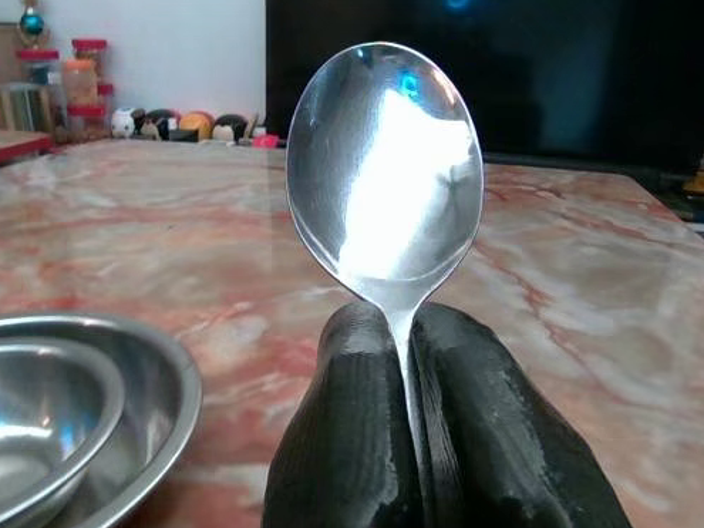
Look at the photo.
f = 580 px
The point at (434, 226) is at a depth of 11.6 centimetres.
The z-distance from the camera to the point at (2, 208) is 62.8 centimetres.
The point at (659, 299) lies at roughly 47.0 centimetres from the camera.
For the point at (184, 303) versus the point at (179, 413), the deeper object is the point at (184, 303).
Along the camera's viewing axis, the point at (212, 339) is 37.4 centimetres out.
